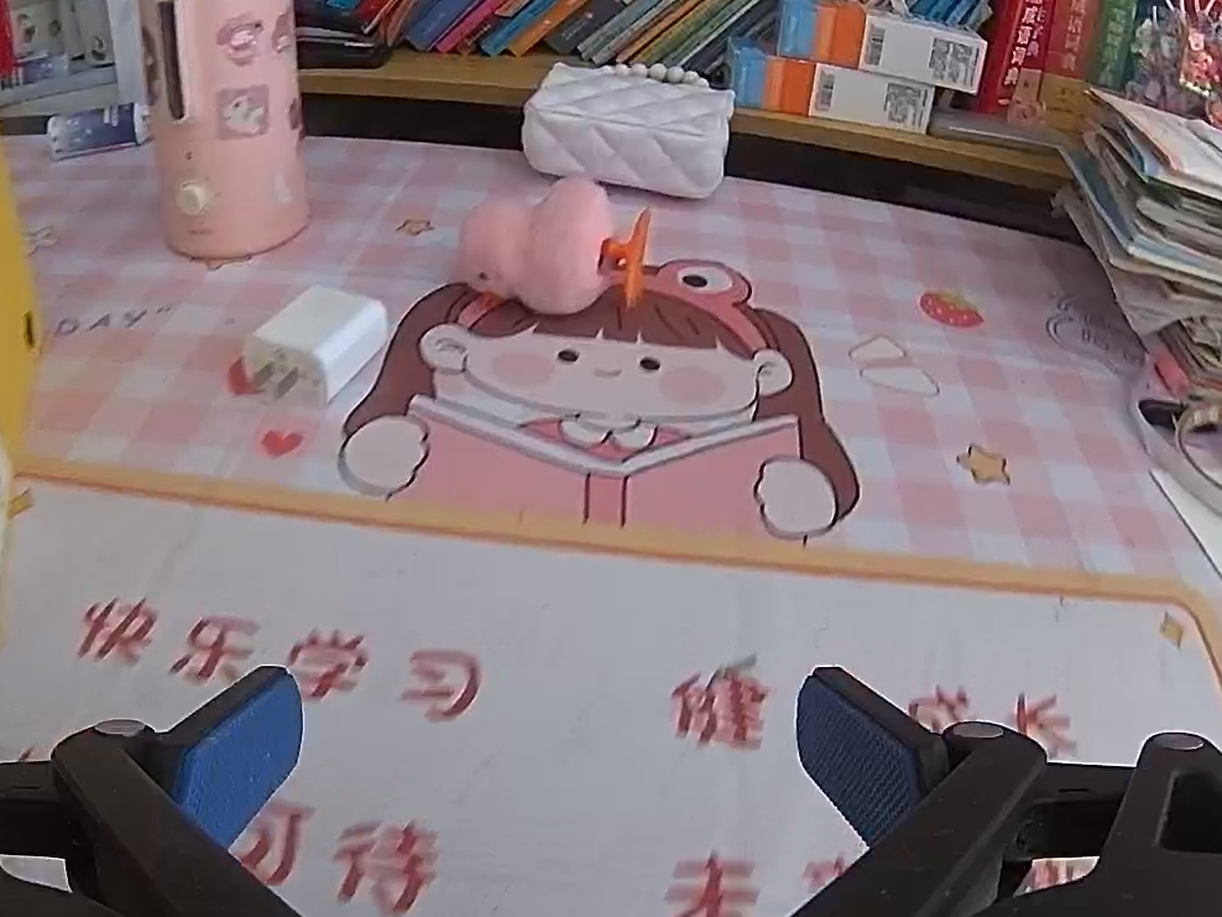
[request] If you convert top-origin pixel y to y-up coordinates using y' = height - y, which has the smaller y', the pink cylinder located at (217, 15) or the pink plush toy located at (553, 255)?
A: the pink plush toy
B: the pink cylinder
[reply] A
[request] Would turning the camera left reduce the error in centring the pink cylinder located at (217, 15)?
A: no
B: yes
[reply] B
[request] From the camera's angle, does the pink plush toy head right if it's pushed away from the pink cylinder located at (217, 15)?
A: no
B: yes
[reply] B
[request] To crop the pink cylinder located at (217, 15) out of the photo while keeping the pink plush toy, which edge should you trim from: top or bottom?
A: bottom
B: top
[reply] B
